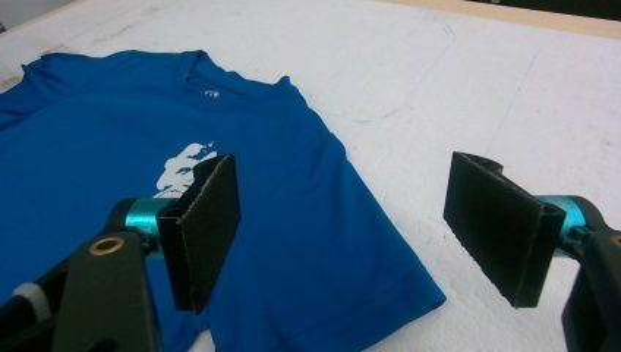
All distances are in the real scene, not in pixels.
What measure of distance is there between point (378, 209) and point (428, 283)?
5.1 centimetres

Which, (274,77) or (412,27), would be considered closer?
(274,77)

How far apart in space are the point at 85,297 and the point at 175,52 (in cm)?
38.0

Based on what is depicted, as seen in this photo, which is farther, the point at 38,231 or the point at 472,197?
the point at 38,231

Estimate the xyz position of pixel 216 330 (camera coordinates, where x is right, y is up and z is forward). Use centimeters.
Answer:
(-4.7, -7.7, 15.8)

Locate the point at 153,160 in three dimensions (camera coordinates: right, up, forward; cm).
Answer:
(-12.4, 1.2, 25.1)

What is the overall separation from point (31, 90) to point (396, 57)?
15.33 inches

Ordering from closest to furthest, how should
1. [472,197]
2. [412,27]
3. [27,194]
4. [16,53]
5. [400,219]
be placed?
1. [472,197]
2. [400,219]
3. [27,194]
4. [412,27]
5. [16,53]

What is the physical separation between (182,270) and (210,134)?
200mm

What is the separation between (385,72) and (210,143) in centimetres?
16.7

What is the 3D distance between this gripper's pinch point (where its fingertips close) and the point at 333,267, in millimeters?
75

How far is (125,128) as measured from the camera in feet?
0.925

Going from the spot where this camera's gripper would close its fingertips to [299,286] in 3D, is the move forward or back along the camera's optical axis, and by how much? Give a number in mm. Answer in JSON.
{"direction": "forward", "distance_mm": 57}

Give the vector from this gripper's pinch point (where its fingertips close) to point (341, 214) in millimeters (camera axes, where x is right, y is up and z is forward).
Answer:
(11, -17, 81)

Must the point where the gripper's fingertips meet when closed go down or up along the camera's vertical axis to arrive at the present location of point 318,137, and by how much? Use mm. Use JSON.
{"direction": "up", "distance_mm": 34}

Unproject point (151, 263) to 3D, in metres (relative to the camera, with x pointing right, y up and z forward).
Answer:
(-0.095, -0.053, 0.190)

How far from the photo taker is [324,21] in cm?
37.1

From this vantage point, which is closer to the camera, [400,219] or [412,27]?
[400,219]

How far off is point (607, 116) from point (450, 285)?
0.575 ft

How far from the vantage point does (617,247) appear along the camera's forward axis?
0.206ft

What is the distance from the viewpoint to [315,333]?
0.497 ft

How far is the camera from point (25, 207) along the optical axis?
0.239 meters

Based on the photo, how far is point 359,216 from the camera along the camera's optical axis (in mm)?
191

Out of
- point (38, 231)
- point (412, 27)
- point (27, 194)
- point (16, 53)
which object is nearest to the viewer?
point (38, 231)

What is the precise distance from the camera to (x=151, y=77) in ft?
1.102

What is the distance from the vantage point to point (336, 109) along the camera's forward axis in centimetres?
26.5

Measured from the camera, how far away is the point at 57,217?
0.227 meters
